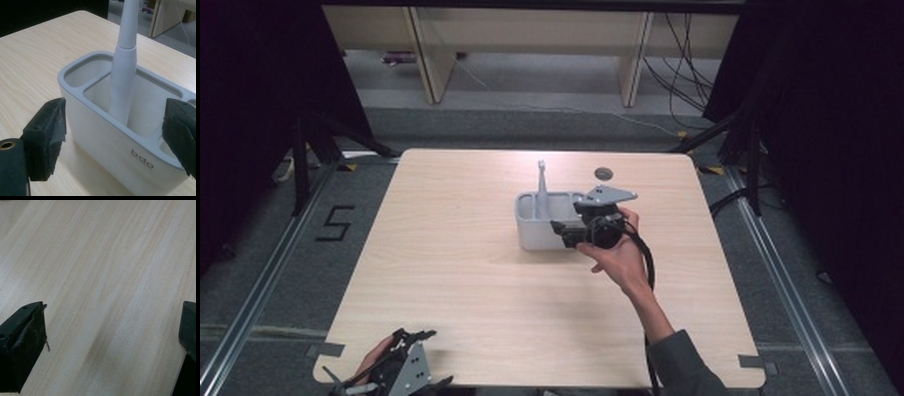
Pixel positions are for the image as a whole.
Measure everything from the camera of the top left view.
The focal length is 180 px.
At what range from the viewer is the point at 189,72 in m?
0.369

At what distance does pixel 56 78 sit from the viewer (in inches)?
13.46

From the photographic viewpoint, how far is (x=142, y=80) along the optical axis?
19.3 cm

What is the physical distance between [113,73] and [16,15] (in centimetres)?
63.5

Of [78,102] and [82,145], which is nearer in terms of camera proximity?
[78,102]

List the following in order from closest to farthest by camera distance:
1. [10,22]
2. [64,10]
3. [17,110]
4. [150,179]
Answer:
[150,179]
[17,110]
[10,22]
[64,10]

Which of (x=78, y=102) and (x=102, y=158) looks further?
(x=102, y=158)

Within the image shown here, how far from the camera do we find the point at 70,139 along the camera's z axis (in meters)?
0.256

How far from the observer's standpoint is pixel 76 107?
172 millimetres

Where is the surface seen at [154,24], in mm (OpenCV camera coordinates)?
(608, -793, 1893)

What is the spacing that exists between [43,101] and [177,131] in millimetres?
254

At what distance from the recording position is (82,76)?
0.206 m

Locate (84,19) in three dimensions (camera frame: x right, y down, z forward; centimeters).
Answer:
(-4.0, -23.5, 52.8)

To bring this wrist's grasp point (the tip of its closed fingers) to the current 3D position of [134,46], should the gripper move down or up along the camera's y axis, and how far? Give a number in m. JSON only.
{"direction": "up", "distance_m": 0.049}

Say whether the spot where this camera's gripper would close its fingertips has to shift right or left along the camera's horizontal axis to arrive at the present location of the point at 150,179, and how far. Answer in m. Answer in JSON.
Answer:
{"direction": "right", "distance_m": 0.036}

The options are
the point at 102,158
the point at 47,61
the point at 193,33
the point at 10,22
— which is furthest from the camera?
the point at 193,33

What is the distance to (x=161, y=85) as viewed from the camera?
0.180m

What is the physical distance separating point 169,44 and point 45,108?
2.063 m

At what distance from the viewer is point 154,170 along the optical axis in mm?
137

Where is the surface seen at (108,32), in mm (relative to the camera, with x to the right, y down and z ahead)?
(27, -173, 473)

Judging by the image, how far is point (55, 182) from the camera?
0.217 metres

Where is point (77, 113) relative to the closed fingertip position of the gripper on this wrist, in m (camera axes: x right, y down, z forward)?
(-0.029, 0.010, 0.067)

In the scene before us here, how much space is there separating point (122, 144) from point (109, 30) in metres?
0.400

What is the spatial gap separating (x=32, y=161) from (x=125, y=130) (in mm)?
82

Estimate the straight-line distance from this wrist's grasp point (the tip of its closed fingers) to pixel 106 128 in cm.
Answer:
4.5

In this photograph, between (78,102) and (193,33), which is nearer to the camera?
(78,102)

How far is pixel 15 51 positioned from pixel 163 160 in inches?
15.61
